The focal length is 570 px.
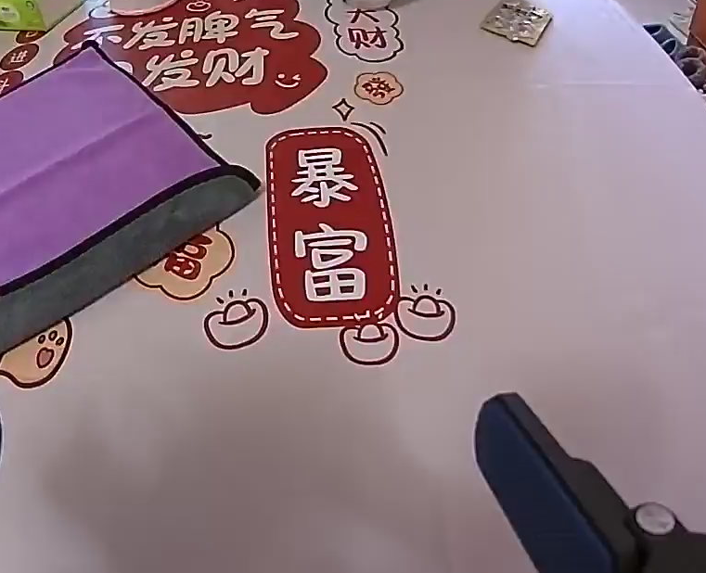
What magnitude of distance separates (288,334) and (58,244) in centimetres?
20.9

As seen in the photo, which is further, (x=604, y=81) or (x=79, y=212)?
(x=604, y=81)

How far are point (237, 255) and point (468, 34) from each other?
0.416 meters

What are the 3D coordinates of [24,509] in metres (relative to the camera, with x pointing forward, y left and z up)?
(0.302, 0.202, -0.151)

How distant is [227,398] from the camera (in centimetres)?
36.2

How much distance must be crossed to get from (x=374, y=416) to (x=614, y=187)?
1.034 feet

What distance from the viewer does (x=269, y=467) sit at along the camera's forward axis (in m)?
0.337

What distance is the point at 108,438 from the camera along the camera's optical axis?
1.110ft

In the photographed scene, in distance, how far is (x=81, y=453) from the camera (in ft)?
1.081

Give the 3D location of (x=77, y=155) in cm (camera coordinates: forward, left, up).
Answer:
(48.3, 25.9, 12.4)

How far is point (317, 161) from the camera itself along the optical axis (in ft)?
1.611

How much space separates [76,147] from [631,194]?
1.748ft

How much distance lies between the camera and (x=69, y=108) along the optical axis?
0.525m

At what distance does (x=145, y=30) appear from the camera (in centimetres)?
63.1

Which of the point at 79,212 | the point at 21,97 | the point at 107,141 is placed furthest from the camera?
the point at 21,97

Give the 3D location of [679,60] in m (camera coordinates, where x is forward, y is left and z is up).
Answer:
(1.902, -1.375, 0.844)

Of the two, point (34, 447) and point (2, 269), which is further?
point (2, 269)

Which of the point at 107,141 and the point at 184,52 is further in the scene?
the point at 184,52

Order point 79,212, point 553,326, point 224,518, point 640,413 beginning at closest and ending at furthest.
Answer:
point 224,518, point 640,413, point 553,326, point 79,212

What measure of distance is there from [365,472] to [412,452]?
0.106 feet

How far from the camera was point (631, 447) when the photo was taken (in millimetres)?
350

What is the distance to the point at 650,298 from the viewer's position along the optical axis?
42.0 centimetres

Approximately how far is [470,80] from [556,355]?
32.5 cm
